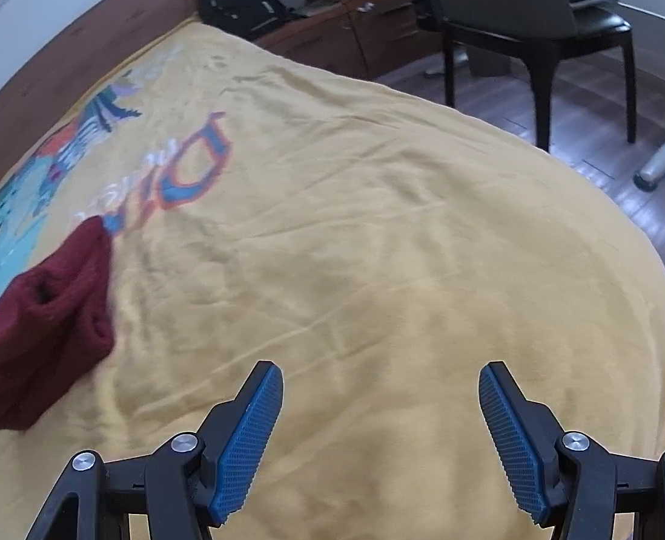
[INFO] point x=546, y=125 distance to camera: 29.9 inches.
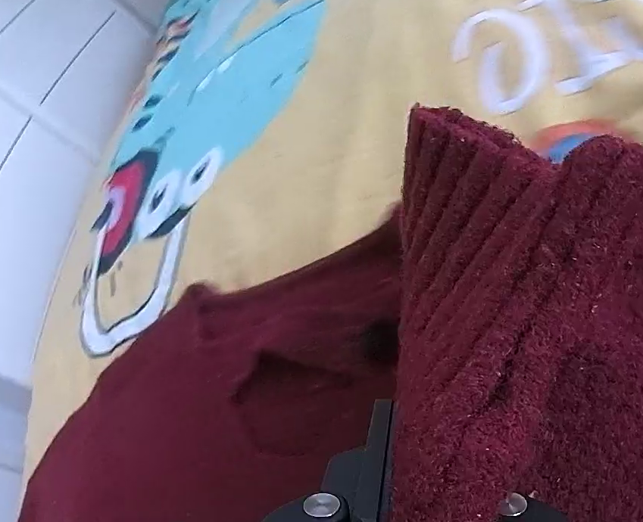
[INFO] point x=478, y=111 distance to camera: 9.6 inches.
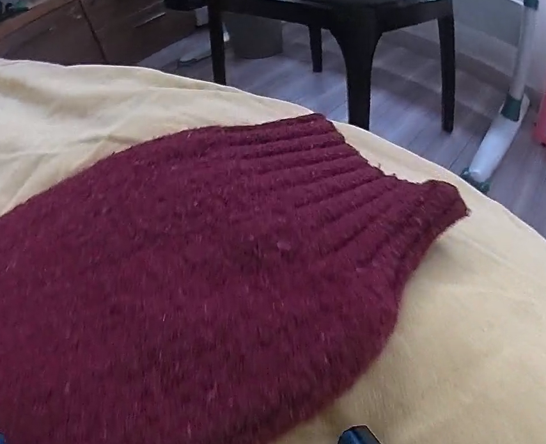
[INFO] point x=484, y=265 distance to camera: 5.7 inches.
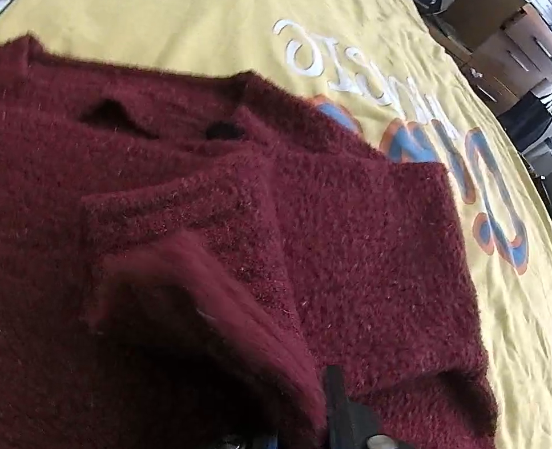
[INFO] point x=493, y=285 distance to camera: 11.6 inches.
